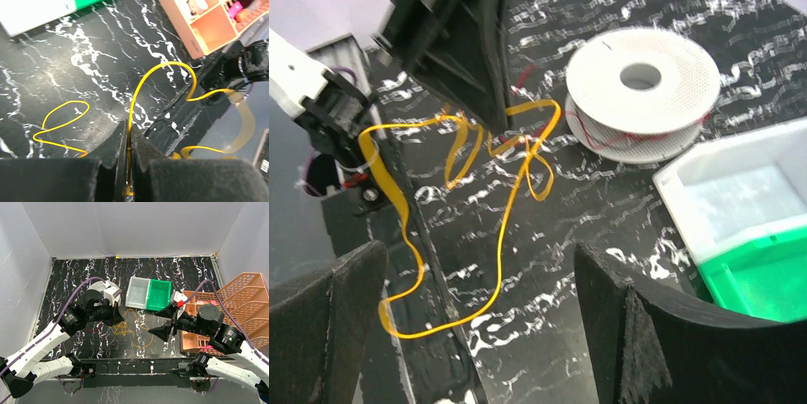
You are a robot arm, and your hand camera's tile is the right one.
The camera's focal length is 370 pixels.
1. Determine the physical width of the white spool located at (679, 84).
19.0 cm
